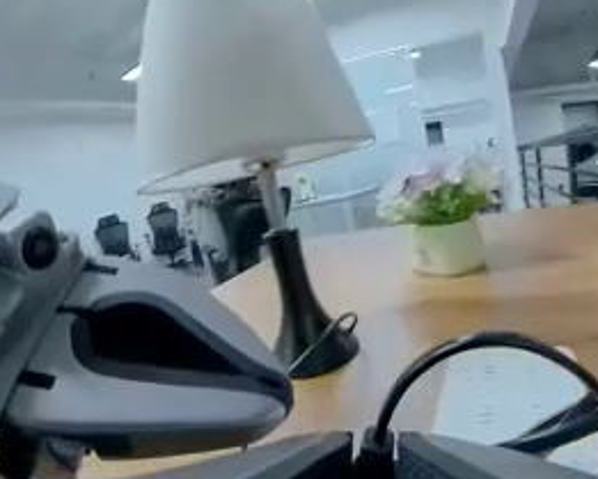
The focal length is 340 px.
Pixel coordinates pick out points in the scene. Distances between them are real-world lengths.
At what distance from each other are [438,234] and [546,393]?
1.010 ft

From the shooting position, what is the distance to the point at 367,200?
12.833ft

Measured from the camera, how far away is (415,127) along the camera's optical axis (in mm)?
3916

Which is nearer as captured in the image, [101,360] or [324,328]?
[101,360]

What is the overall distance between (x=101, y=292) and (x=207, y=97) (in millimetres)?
137

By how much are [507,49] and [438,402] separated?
4.396 meters

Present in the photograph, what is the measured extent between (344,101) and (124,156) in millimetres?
6219

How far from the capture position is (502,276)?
413 mm

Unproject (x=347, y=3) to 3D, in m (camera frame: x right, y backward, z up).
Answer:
(0.473, -3.815, 2.892)

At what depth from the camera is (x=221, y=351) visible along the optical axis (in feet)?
0.450

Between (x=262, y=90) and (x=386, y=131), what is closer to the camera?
(x=262, y=90)

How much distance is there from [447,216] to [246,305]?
1.162 ft

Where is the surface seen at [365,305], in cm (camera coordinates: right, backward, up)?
(8.6, -44.3, -8.7)

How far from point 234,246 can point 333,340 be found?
2.094 metres

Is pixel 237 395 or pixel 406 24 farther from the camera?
pixel 406 24

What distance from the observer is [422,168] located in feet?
1.426

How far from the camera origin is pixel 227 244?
2.436 meters

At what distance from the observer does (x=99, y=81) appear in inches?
186.64

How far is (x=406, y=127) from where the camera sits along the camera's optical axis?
12.982ft

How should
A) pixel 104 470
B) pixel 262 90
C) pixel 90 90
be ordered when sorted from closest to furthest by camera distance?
1. pixel 262 90
2. pixel 104 470
3. pixel 90 90

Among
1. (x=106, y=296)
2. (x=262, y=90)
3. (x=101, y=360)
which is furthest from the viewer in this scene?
(x=262, y=90)

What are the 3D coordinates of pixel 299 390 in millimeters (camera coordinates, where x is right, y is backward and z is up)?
(-3, -300, -136)

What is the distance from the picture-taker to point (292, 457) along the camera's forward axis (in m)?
0.087
